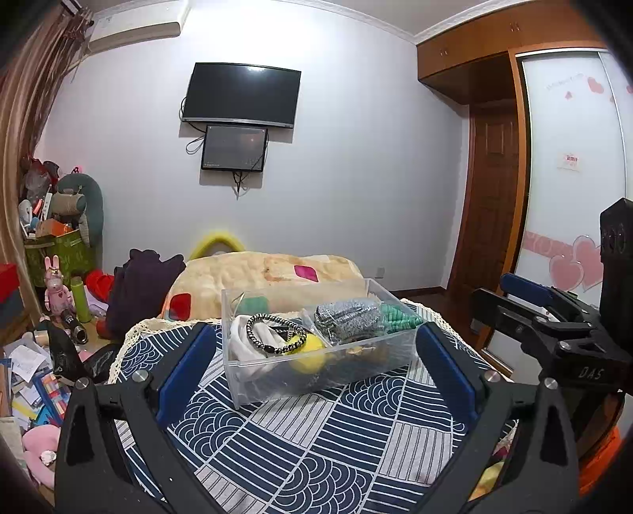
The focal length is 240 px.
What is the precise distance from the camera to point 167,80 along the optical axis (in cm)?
106.9

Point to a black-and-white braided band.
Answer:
(273, 336)

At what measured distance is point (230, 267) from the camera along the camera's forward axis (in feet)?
2.623

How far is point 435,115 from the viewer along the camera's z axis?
1.797m

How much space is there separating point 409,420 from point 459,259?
235.6 centimetres

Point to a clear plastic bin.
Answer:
[317,376]

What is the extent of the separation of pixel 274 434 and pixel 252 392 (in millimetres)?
53

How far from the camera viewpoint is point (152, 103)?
1092mm

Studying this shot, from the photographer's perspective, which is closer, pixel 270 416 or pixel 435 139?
pixel 270 416

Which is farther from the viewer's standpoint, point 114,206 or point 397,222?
point 397,222

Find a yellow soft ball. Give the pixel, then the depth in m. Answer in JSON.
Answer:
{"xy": [311, 356], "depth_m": 0.234}

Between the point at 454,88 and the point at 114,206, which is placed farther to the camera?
the point at 454,88

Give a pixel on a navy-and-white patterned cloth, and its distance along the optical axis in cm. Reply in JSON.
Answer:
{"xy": [317, 447], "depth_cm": 18.8}

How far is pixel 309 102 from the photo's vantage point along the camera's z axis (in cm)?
144.9

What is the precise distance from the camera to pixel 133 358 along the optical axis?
0.260m

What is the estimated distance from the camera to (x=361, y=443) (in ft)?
0.630

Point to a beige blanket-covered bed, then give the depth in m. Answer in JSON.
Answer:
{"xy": [269, 277], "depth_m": 0.796}

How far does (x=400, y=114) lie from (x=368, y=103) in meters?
0.323

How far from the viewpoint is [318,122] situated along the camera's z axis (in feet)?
4.956

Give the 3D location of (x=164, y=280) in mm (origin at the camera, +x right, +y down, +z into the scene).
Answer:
(-499, 79, 681)

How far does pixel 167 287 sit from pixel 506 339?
171.0cm

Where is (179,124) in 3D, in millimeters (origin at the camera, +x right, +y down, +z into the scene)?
(-888, -844, 1214)
